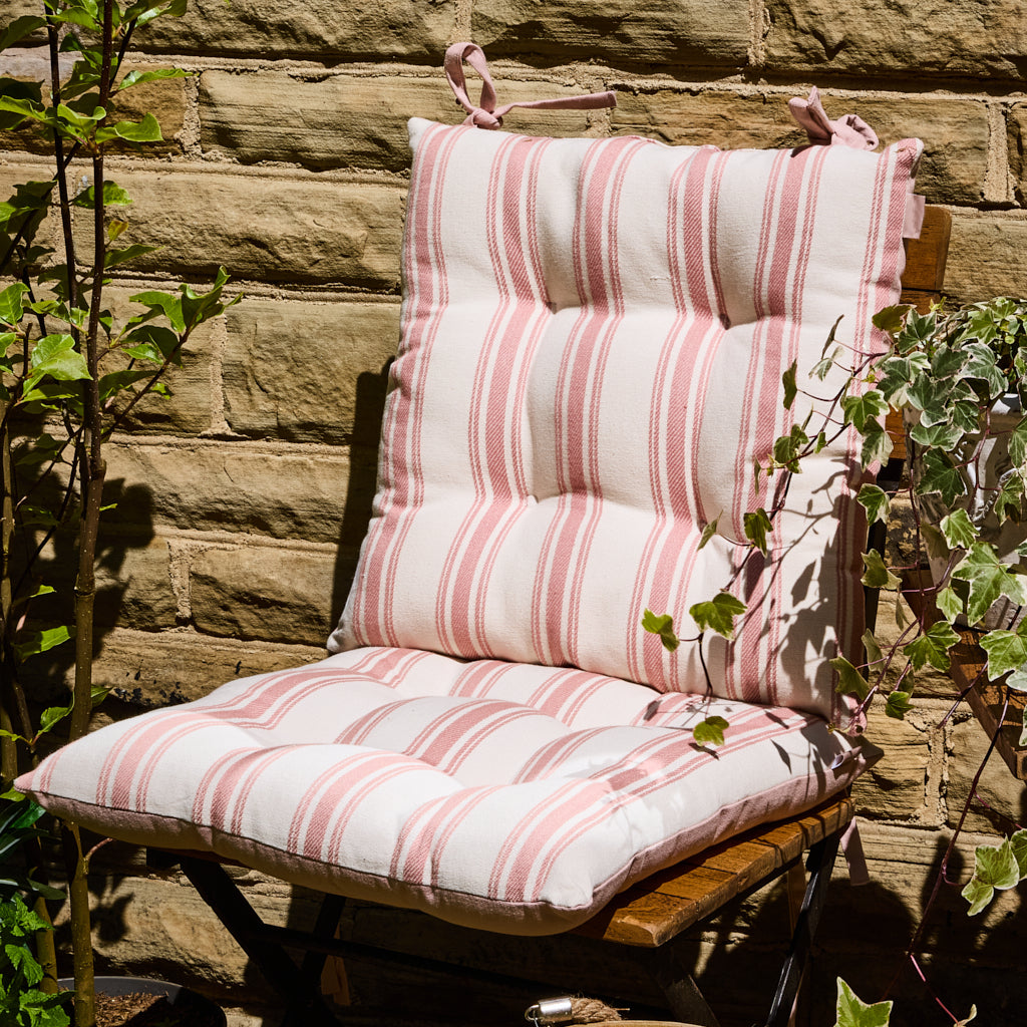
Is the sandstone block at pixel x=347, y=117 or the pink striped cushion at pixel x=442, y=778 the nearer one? pink striped cushion
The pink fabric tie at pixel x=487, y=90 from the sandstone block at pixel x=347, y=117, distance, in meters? 0.18
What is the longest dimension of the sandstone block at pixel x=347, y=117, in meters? 0.35
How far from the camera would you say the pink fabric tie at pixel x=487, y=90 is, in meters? 1.43
